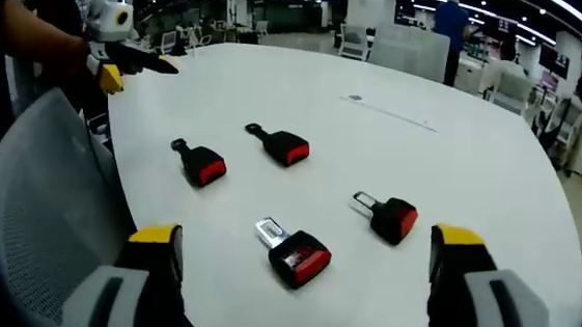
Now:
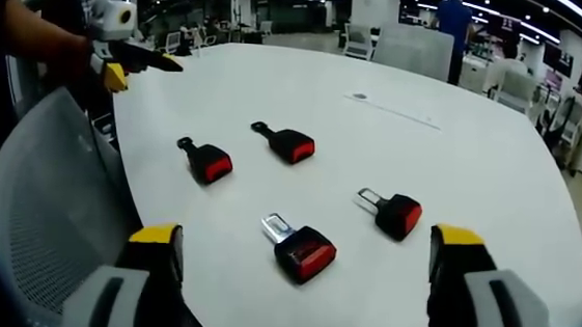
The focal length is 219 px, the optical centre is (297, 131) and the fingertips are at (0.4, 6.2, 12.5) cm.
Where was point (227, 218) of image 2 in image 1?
[221, 222]
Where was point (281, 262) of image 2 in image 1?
[275, 267]
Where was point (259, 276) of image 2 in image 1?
[254, 280]
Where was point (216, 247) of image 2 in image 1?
[210, 251]
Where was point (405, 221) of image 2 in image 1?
[400, 225]
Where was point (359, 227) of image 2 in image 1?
[354, 231]
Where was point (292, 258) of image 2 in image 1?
[286, 263]
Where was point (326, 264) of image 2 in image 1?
[321, 268]
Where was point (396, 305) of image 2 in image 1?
[391, 309]
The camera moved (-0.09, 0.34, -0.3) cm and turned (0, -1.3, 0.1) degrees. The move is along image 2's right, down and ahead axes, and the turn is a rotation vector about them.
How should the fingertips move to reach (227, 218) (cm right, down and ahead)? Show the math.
In image 1: (221, 222)
Lens distortion: too large to triangulate
Estimated depth ≈ 24.2 cm
Right of the camera ≈ -8.5 cm
Down from the camera ≈ 10.5 cm
Offset = (right, down, depth) - fingertips = (-8.5, 10.5, 24.2) - (0.4, 6.2, 12.5) = (-8.9, 4.3, 11.7) cm
Would closing now pinch that exact spot? no
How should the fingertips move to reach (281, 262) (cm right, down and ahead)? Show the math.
In image 1: (275, 267)
Lens distortion: too large to triangulate
Estimated depth ≈ 18.4 cm
Right of the camera ≈ -1.5 cm
Down from the camera ≈ 12.6 cm
Offset = (right, down, depth) - fingertips = (-1.5, 12.6, 18.4) - (0.4, 6.2, 12.5) = (-1.9, 6.4, 5.9) cm
Would closing now pinch that exact spot? no
